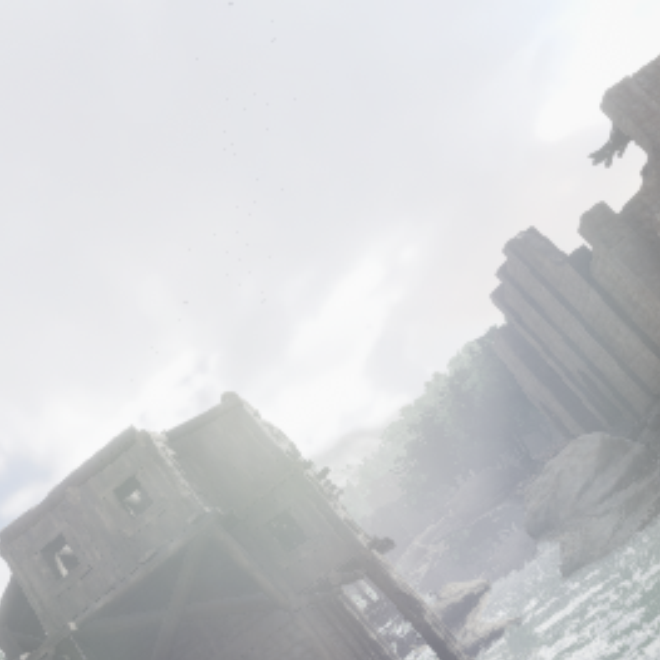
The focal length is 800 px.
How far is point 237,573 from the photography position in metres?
20.3

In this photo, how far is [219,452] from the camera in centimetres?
2155

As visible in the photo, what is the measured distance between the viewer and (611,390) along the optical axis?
49.8 m

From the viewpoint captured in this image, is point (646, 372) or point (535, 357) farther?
point (535, 357)

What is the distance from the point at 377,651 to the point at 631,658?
12706 mm

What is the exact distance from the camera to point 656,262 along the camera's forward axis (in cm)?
3703

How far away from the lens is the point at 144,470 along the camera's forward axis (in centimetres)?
1930

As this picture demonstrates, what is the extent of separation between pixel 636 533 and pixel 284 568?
45.1ft

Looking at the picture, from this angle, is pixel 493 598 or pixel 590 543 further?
pixel 493 598

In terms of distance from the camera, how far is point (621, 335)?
43.9 m

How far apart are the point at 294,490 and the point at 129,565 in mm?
4794

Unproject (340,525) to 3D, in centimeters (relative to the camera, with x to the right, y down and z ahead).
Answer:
(21, 519, 2055)

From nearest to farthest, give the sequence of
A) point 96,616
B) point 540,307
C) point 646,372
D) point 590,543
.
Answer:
1. point 96,616
2. point 590,543
3. point 646,372
4. point 540,307

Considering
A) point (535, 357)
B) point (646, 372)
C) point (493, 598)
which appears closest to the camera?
point (493, 598)

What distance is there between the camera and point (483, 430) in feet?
256

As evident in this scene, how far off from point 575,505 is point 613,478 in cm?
226

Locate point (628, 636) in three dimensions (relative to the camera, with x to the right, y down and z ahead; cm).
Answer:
(619, 649, 1674)

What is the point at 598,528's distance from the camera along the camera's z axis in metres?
35.1

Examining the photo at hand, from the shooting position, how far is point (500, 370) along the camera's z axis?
231ft

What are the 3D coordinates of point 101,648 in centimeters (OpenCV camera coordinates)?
(-607, 850, 2004)

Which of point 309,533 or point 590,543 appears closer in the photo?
point 309,533

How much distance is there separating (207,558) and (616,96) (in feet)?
98.3

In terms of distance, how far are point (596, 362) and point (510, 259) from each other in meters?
8.08
